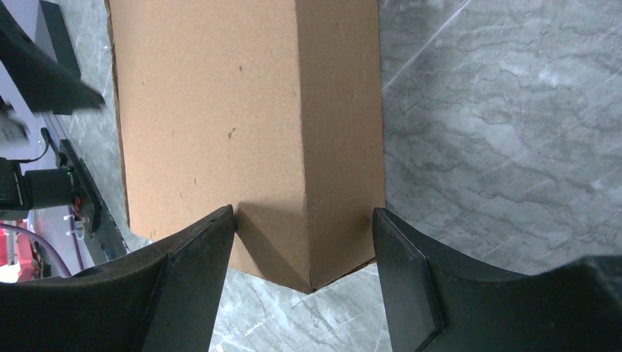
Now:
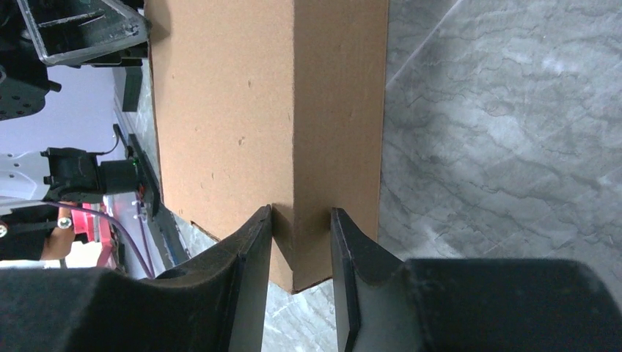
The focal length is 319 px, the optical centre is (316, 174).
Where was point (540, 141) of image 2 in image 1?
[536, 149]
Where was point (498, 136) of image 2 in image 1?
[495, 143]
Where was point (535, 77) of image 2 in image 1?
[531, 88]
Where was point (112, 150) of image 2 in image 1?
[40, 158]
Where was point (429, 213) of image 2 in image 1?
[425, 220]
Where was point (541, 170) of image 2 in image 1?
[538, 176]
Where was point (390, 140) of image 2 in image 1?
[384, 146]
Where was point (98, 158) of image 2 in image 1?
[22, 166]
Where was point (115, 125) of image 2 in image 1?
[43, 129]
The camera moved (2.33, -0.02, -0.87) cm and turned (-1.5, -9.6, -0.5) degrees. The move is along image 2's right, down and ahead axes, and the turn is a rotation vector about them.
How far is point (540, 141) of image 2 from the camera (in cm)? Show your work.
Match in image 1: (536, 149)
Lens distortion: small
Without the rotation = (536, 149) rotated by (1.5, 9.6, 0.5) degrees = (627, 139)
Parallax in x = 627 - 540 = 87 px
Pixels from centre = 627 - 316 = 311 px
Depth = (focal length * move right - pixels from centre * move ahead) / parallax = (319 * 2.33 - 311 * (-0.87)) / 87 = (743.27 - (-270.57)) / 87 = 1013.84 / 87 = 11.7 cm
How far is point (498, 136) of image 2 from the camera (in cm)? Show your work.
Match in image 1: (495, 143)
Lens distortion: small
Without the rotation = (495, 143) rotated by (1.5, 9.6, 0.5) degrees = (574, 132)
Parallax in x = 574 - 498 = 76 px
Pixels from centre = 574 - 316 = 258 px
Depth = (focal length * move right - pixels from centre * move ahead) / parallax = (319 * 2.33 - 258 * (-0.87)) / 76 = (743.27 - (-224.46)) / 76 = 967.73 / 76 = 12.7 cm
